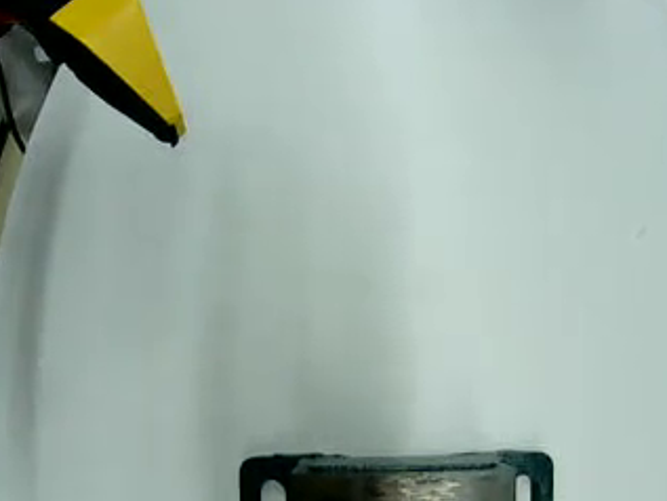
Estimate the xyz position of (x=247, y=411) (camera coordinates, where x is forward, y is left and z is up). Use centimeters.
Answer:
(18.7, 3.9, -7.1)

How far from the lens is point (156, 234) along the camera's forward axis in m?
0.227

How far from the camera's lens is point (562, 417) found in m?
0.173

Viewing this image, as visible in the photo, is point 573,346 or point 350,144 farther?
point 350,144

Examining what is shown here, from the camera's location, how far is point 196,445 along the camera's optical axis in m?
0.183

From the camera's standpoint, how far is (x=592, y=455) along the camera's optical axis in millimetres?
165

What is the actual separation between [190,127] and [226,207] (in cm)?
6.6

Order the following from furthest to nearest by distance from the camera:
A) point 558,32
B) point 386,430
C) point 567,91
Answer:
point 558,32 > point 567,91 > point 386,430

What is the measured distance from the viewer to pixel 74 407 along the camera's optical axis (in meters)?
0.195

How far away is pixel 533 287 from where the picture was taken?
19.8cm

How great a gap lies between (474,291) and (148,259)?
0.164 meters

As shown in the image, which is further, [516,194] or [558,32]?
[558,32]

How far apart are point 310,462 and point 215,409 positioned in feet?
0.179

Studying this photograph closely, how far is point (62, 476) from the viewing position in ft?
0.592

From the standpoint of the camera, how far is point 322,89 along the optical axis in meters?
0.254

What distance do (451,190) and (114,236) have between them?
0.593 ft

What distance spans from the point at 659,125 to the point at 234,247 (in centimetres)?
27.8

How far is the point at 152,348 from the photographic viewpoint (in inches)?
7.97

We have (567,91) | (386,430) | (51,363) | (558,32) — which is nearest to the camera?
(386,430)

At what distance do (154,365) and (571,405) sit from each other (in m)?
0.199

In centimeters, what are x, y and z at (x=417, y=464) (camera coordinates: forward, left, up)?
(14.0, -3.0, -7.3)

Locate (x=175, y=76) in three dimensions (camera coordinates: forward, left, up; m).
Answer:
(0.274, 0.103, 0.123)

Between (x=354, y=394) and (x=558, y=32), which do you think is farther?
(x=558, y=32)
